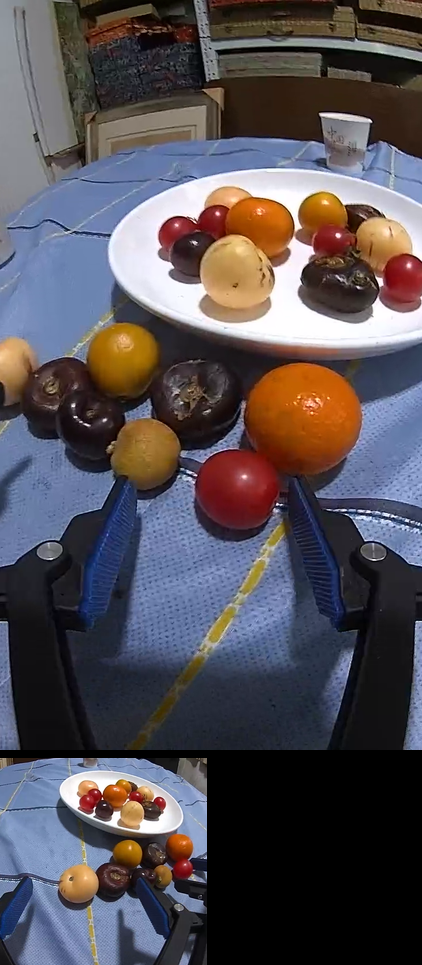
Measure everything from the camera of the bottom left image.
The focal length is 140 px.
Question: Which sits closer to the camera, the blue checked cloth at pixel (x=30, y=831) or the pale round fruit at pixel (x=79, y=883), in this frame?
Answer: pale round fruit

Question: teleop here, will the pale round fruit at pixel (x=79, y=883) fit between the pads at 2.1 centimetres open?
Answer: No.

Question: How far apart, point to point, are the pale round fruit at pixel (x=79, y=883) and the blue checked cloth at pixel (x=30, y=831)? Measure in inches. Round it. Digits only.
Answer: 5

